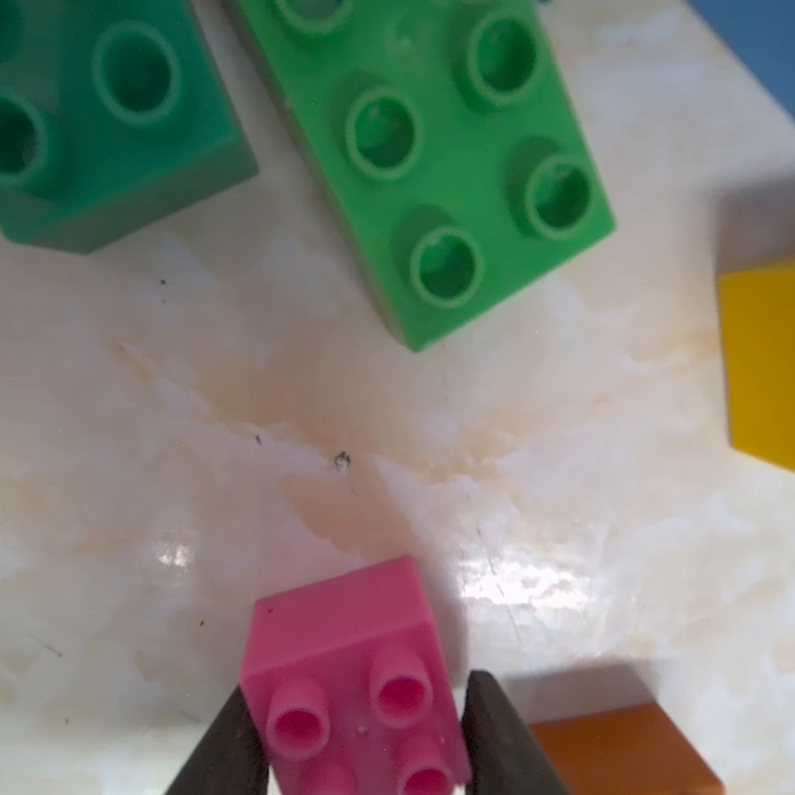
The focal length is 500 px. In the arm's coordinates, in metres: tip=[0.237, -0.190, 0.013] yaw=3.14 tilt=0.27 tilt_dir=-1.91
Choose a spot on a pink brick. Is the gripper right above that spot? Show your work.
Pink brick: pixel (348, 693)
Where the gripper would land: (360, 705)
Offset right in the picture ≈ -0.003 m
Offset up in the picture ≈ 0.015 m
Picture right, in the arm's axes = (cos(yaw), sin(yaw)) = (cos(3.14), sin(3.14)) = (-1.000, 0.002)
Picture up, in the arm's axes = (-sin(yaw), cos(yaw)) = (-0.002, -1.000)
Move = offset right * picture right + offset up * picture up = -0.003 * (-1.000, 0.002) + 0.015 * (-0.002, -1.000) = (0.003, -0.015) m
New position = tip + move = (0.237, -0.190) + (0.003, -0.015) = (0.240, -0.205) m
Distance to move = sqrt(0.003^2 + (-0.015)^2) = 0.015 m
Lined up (within 0.02 m)? 0.015 < 0.02, so yes
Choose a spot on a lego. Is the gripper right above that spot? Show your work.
Lego: pixel (422, 97)
Where the gripper would land: (360, 705)
Offset right in the picture ≈ 0.006 m
Offset up in the picture ≈ 0.092 m
Picture right, in the arm's axes = (cos(yaw), sin(yaw)) = (cos(3.14), sin(3.14)) = (-1.000, 0.002)
Picture up, in the arm's axes = (-sin(yaw), cos(yaw)) = (-0.002, -1.000)
Move = offset right * picture right + offset up * picture up = 0.006 * (-1.000, 0.002) + 0.092 * (-0.002, -1.000) = (-0.006, -0.092) m
New position = tip + move = (0.237, -0.190) + (-0.006, -0.092) = (0.231, -0.282) m
Distance to move = sqrt((-0.006)^2 + (-0.092)^2) = 0.092 m
Lined up (within 0.02 m)? 0.092 >= 0.02, so no
